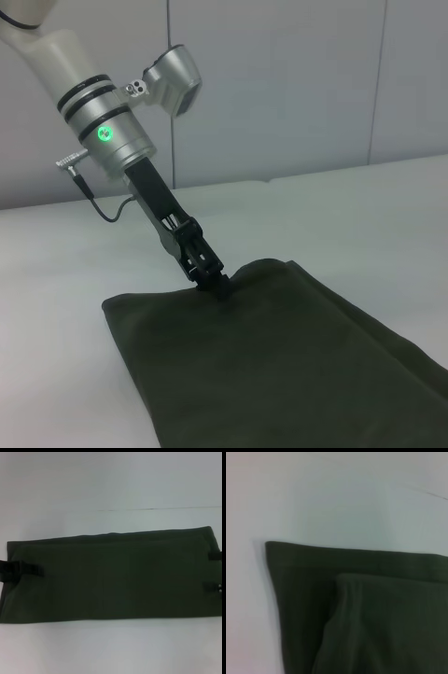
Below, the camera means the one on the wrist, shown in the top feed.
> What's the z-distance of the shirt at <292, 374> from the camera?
47.2 cm, roughly.
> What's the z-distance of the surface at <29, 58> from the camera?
51.1 cm, roughly.
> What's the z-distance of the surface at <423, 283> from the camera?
62.7 cm, roughly.
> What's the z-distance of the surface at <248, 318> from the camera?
54.5 cm, roughly.
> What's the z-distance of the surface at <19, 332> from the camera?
54.7 cm, roughly.
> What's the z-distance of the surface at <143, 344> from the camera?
50.5 cm, roughly.
